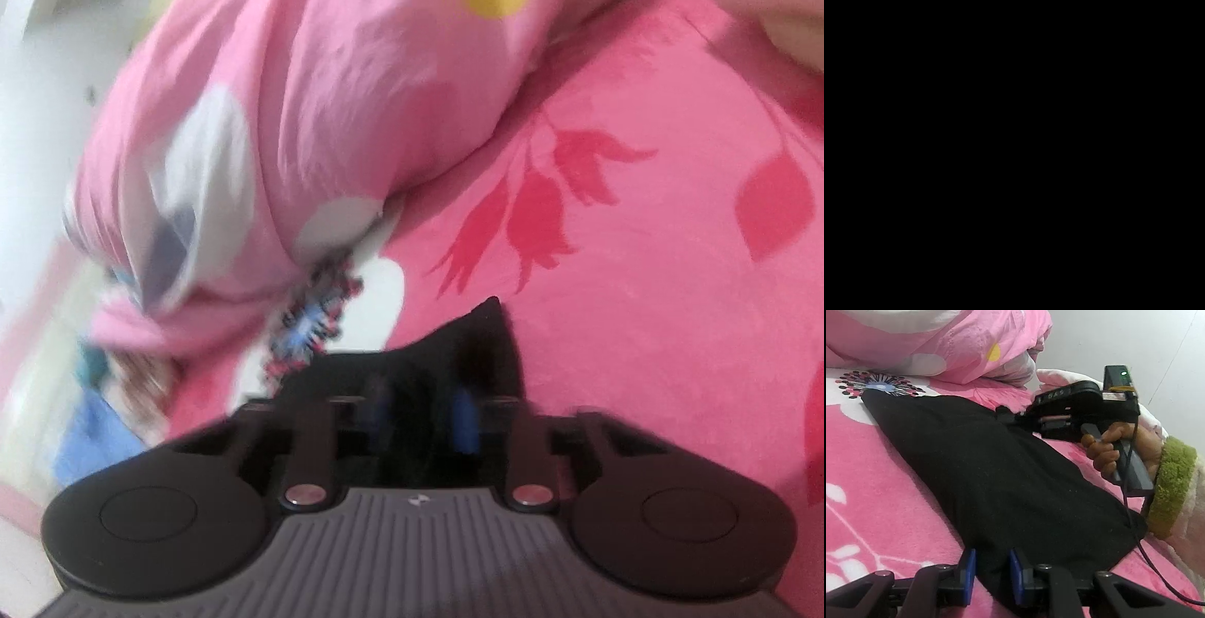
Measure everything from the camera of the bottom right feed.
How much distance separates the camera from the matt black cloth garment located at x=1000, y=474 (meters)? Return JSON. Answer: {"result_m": 0.215}
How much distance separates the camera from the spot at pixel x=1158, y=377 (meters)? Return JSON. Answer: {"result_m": 1.347}
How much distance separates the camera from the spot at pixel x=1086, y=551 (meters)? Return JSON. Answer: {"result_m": 0.196}
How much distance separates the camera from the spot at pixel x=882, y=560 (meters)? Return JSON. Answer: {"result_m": 0.122}
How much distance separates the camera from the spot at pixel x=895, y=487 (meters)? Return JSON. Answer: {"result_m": 0.180}
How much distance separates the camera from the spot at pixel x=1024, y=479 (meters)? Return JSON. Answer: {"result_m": 0.229}
